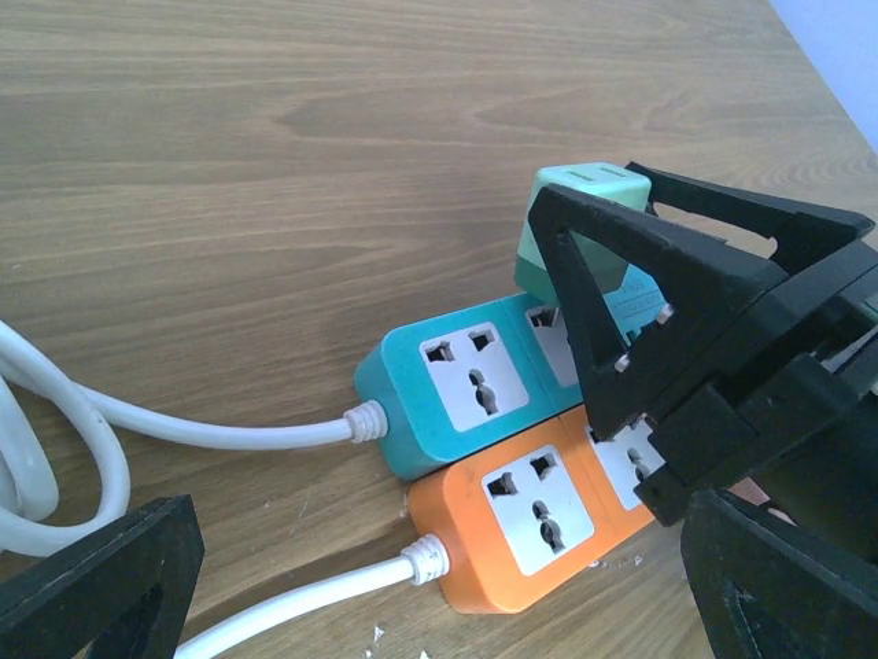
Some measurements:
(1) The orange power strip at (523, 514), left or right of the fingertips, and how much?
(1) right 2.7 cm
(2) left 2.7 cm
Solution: (1) right 2.7 cm
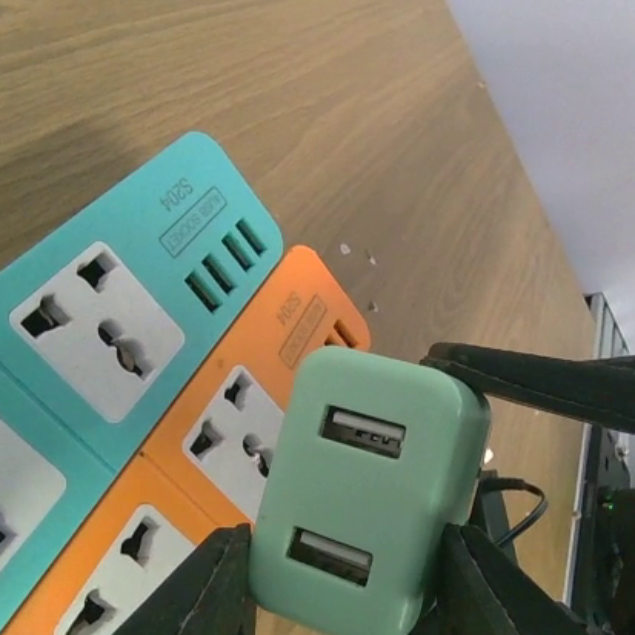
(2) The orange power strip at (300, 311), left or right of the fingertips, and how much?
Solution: Left 1.4 cm
